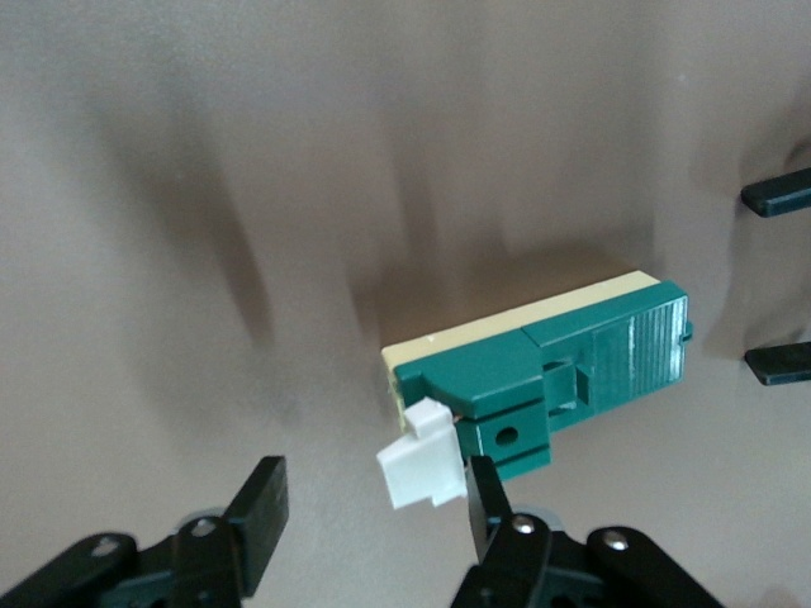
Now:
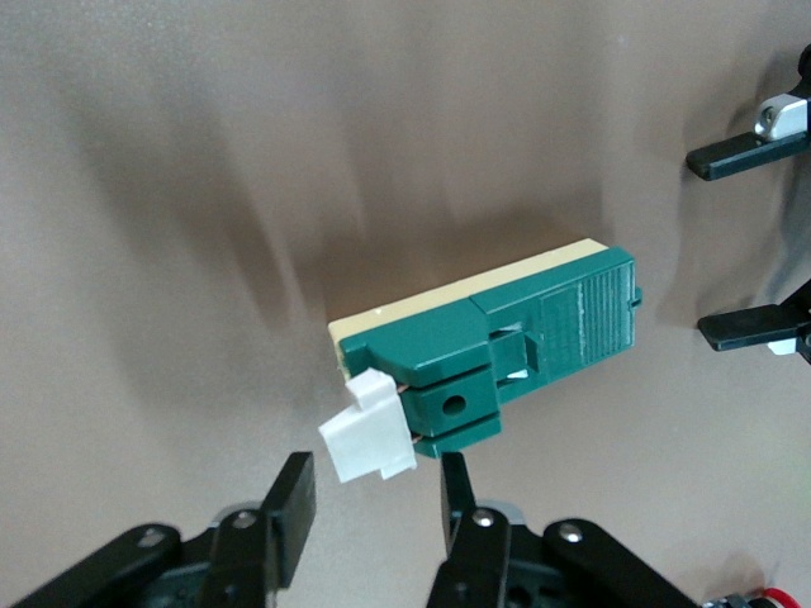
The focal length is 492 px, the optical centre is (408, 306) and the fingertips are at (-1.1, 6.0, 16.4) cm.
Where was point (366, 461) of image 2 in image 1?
[419, 488]
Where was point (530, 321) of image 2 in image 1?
[582, 354]
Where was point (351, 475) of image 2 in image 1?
[404, 501]
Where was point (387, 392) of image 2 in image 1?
[443, 422]
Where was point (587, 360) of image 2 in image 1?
[635, 392]
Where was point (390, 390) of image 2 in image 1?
[447, 421]
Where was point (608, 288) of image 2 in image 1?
[660, 323]
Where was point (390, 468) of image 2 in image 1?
[442, 495]
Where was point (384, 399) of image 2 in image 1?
[440, 429]
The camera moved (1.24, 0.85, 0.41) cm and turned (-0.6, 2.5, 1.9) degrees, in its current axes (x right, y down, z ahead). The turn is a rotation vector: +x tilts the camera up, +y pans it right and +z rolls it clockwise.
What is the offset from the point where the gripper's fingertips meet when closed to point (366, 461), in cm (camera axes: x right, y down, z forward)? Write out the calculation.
Same point in image 1: (419, 488)
Lens distortion: small
With the camera's turn undone = (419, 488) rotated by (0.6, -2.5, -1.9) degrees = (403, 482)
Parallax in x = 403 - 366 = 37 px
Pixels from centre = 403 - 408 = -5 px
Depth = (focal length · move right - pixels from centre · move ahead) / parallax = (492 · 1.24 - (-5) · 0.41) / 37 = (610.08 - (-2.05)) / 37 = 612.13 / 37 = 16.5 cm
Right of the camera = (x - centre x) · depth / focal length = (366 - 408) · 16.5 / 492 = -1.4 cm
Down from the camera = (y - centre y) · depth / focal length = (461 - 306) · 16.5 / 492 = 5.2 cm
Offset = (right, down, depth) - fingertips = (-1.4, 5.2, 16.5) - (-1.1, 6.0, 16.4) = (-0.3, -0.8, 0.1) cm
If I closed now, would that point be between the fingertips? yes
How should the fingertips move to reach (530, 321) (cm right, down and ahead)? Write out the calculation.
Same point in image 1: (582, 354)
Lens distortion: small
With the camera's turn undone = (582, 354) rotated by (0.6, -2.5, -1.9) degrees = (559, 343)
Parallax in x = 559 - 530 = 29 px
Pixels from centre = 559 - 408 = 151 px
Depth = (focal length · move right - pixels from centre · move ahead) / parallax = (492 · 1.24 - 151 · 0.41) / 29 = (610.08 - 61.91) / 29 = 548.17 / 29 = 18.9 cm
Right of the camera = (x - centre x) · depth / focal length = (530 - 408) · 18.9 / 492 = 4.7 cm
Down from the camera = (y - centre y) · depth / focal length = (321 - 306) · 18.9 / 492 = 0.6 cm
Offset = (right, down, depth) - fingertips = (4.7, 0.6, 18.9) - (-1.1, 6.0, 16.4) = (5.8, -5.4, 2.5) cm
If I closed now, would that point be between the fingertips? no
